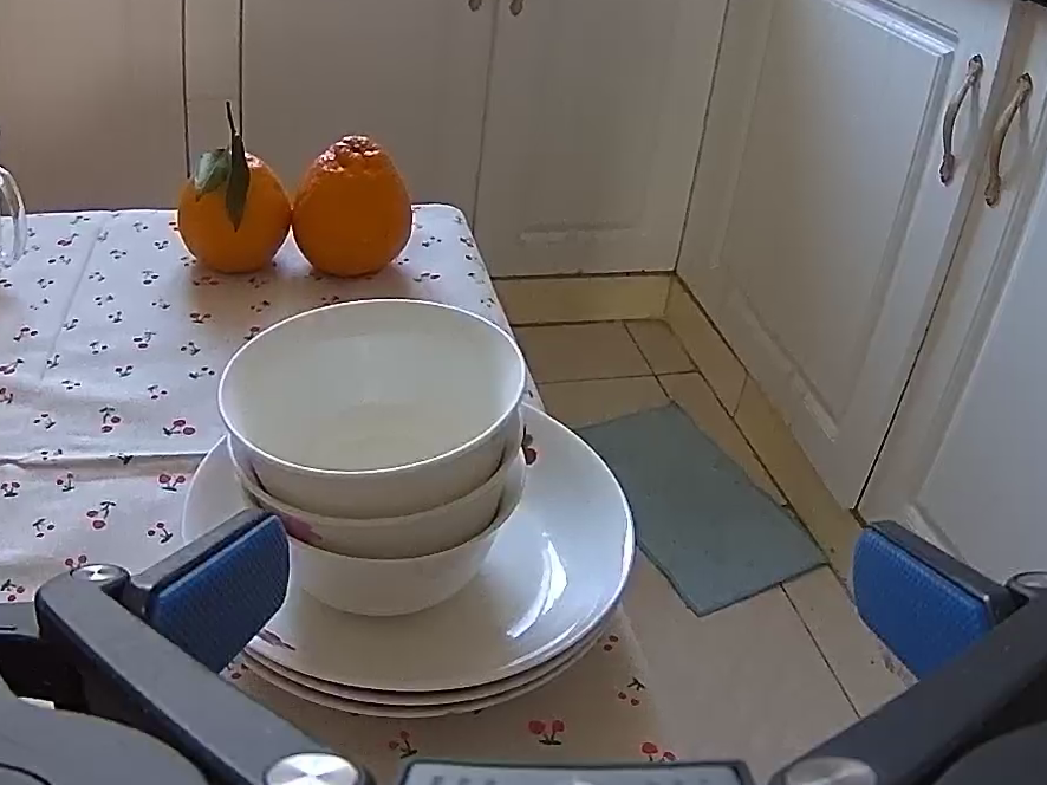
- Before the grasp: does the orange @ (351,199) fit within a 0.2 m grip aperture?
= yes
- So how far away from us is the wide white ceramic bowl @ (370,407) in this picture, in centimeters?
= 33.0
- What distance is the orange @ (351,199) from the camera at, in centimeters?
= 54.8
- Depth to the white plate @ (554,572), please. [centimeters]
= 35.9
